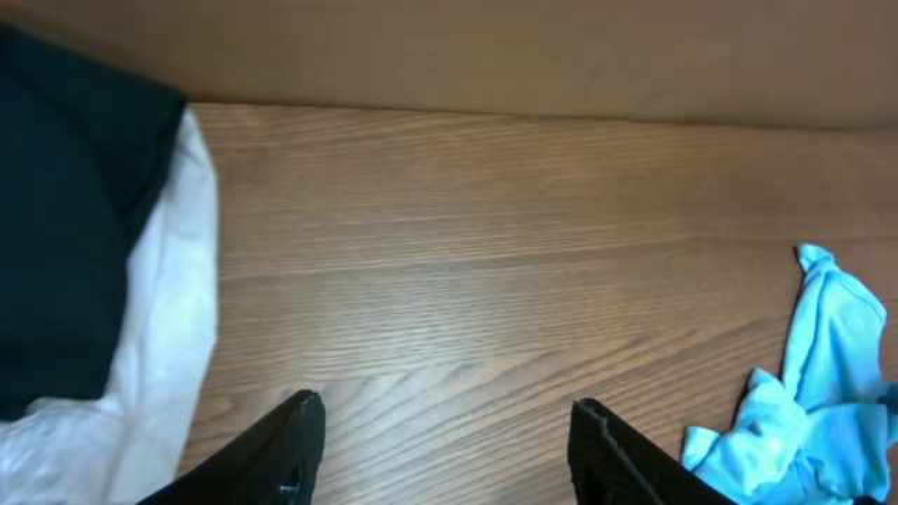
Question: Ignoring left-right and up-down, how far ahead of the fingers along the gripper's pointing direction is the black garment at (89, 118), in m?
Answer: 0.166 m

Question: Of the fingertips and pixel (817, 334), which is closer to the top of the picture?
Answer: pixel (817, 334)

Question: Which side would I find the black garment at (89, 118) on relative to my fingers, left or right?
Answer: left

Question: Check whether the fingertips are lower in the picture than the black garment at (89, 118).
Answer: yes

